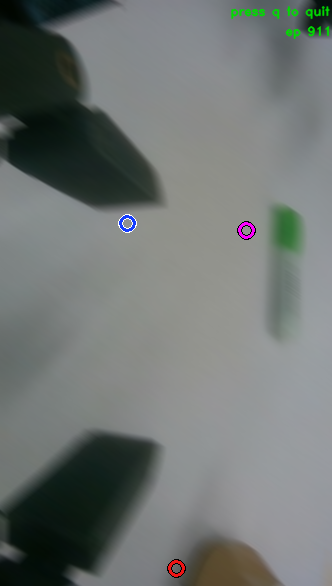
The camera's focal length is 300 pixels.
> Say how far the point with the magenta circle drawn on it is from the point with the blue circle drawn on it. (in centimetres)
~11.6 cm
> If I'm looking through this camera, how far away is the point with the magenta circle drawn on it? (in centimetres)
~24.7 cm
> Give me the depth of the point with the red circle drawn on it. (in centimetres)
~18.5 cm
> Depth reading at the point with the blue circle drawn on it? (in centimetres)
~17.3 cm
